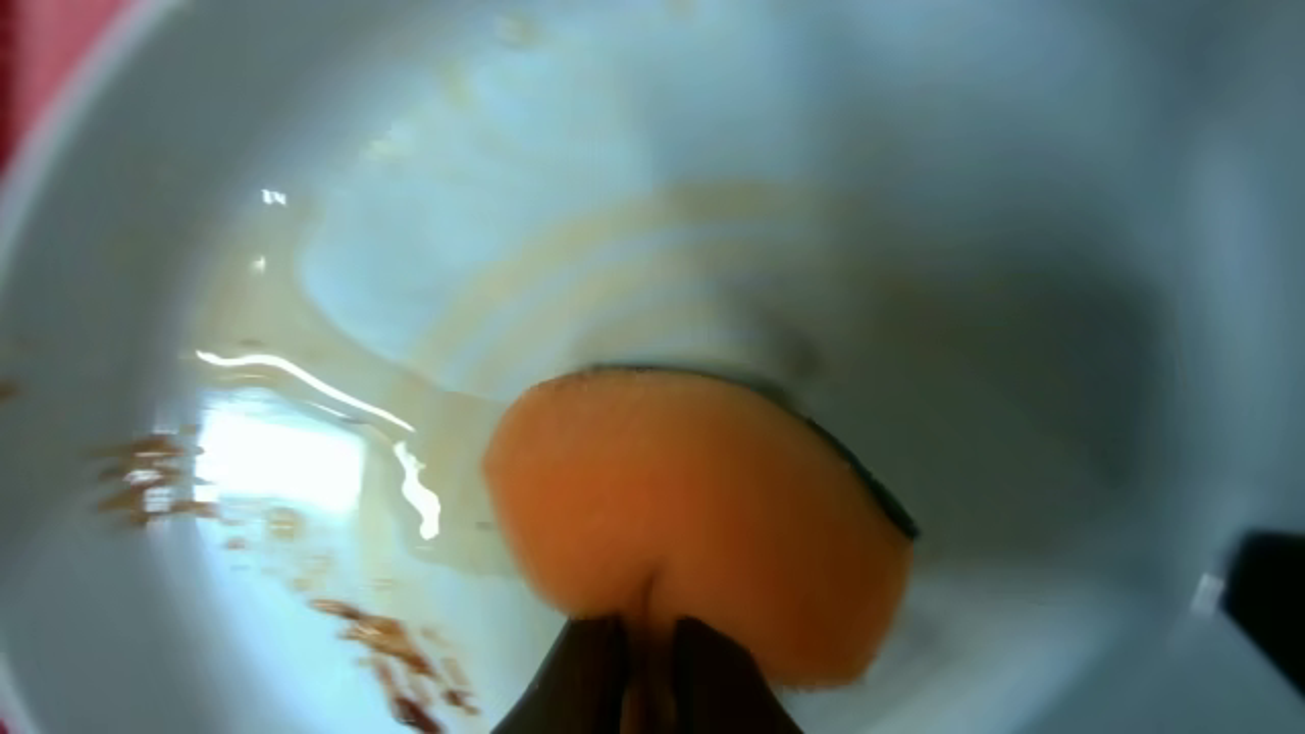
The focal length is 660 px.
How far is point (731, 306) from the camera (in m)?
0.090
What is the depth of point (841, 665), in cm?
10.3
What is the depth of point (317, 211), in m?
0.085
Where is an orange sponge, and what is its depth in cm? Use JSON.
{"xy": [686, 508], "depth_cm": 8.8}
